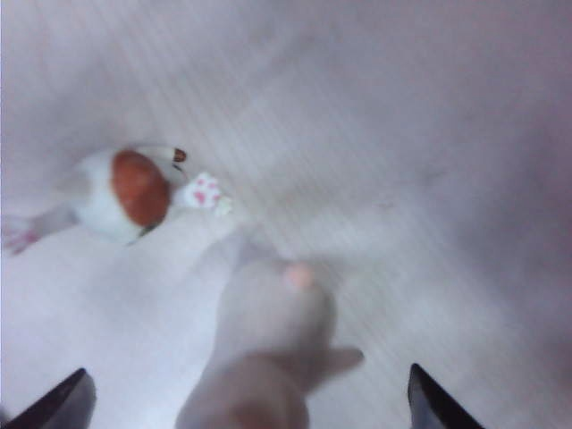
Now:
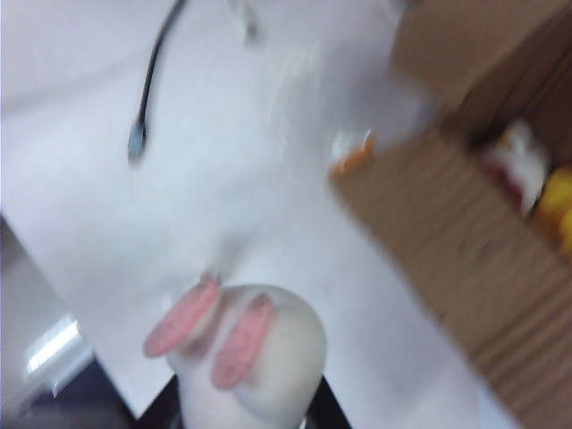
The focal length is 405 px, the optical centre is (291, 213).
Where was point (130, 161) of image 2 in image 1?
out of view
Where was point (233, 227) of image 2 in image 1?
[206, 29]
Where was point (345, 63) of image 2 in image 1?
out of view
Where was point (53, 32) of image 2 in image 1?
out of view
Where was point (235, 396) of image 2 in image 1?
moved
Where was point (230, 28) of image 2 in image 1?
out of view
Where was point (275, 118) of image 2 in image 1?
out of view
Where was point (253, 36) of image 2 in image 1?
out of view
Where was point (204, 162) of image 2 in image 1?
out of view
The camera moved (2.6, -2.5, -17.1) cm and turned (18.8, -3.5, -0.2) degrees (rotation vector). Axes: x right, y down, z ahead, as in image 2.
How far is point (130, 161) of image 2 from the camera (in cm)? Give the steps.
Same point in image 1: out of view, so can't triangulate
Depth ≈ 33.4 cm
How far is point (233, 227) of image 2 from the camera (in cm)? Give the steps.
Same point in image 1: (206, 29)
Lens distortion: small
Corrected for the turn = (206, 29) rotated by (-18.8, 3.5, 0.2) degrees = (238, 174)
Parallax in y = 174 − 227 = -53 px
Pixels from centre = 174 − 213 = -39 px
Depth = (focal length × move down − pixels from centre × move ahead) / parallax = (405 × (-2.5) − (-39) × (-17.1)) / (-53) = (-1012.5 − 666.9) / (-53) = -1679.4 / (-53) = 31.7 cm
